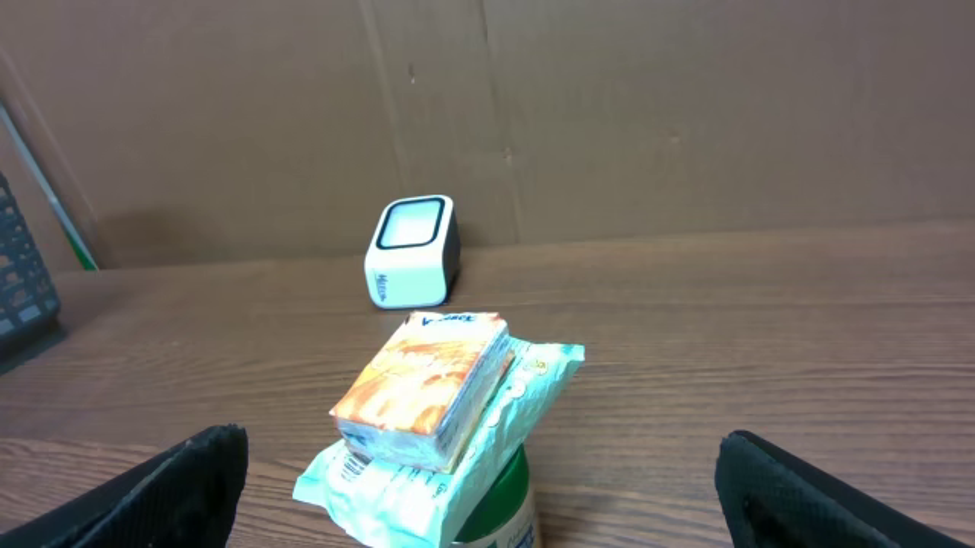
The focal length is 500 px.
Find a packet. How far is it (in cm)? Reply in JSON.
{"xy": [412, 405], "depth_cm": 19.4}
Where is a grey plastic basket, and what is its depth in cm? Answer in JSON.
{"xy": [28, 297], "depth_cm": 58.9}
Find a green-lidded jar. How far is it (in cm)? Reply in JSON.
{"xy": [503, 522], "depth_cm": 21.5}
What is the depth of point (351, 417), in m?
0.196
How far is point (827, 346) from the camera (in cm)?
36.8
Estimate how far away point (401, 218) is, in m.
0.569
